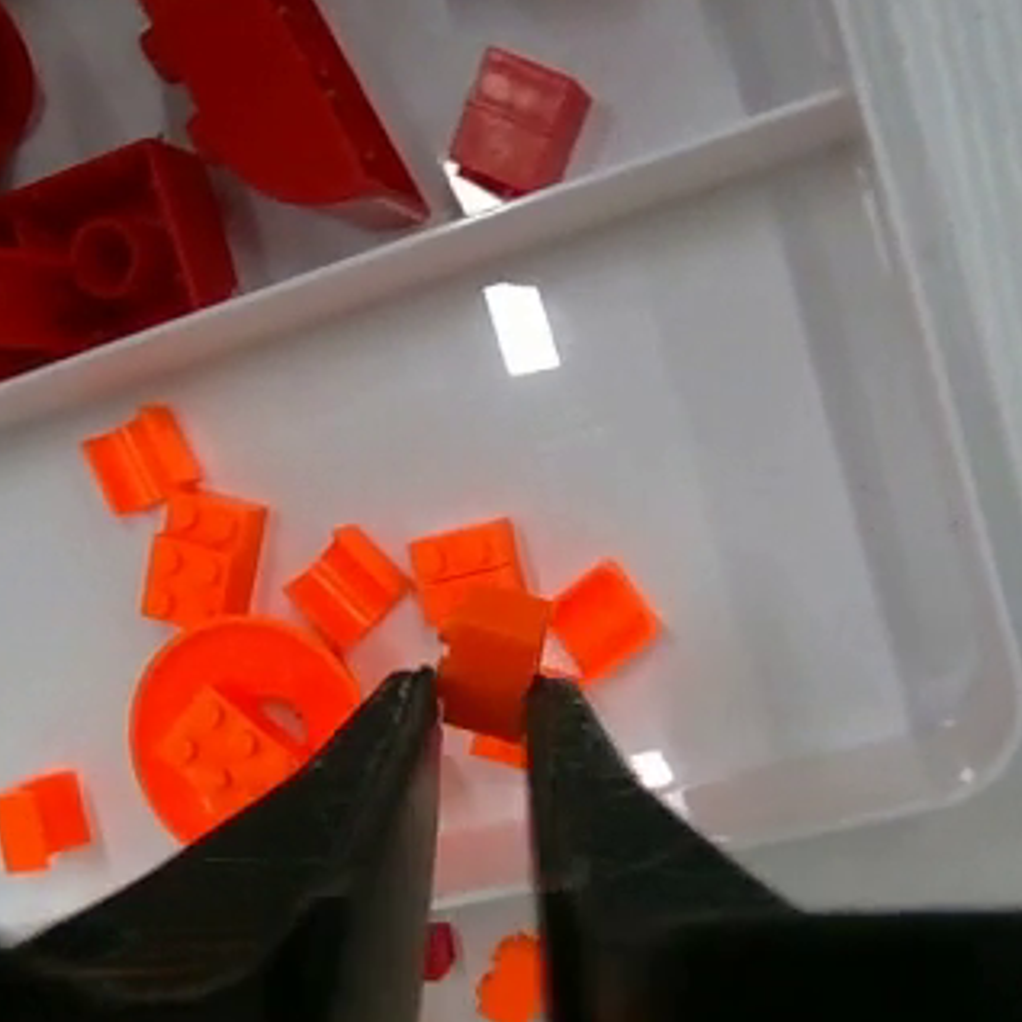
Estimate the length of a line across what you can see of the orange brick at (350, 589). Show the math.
Physical size ~ 1.6 cm
Endpoints: (318, 558), (380, 619)
Size in pixels = sqrt((380 - 318)**2 + (619 - 558)**2) = 87 px
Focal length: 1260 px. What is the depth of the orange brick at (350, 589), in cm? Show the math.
Depth = focal length * physical size / size in pixels = 1260 * 1.6 / 87 = 23.2 cm
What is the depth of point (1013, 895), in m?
0.216
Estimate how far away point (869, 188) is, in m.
0.204
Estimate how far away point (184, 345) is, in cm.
21.8
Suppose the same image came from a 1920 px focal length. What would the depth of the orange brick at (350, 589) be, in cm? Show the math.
Depth = focal length * physical size / size in pixels = 1920 * 1.6 / 87 = 35.3 cm
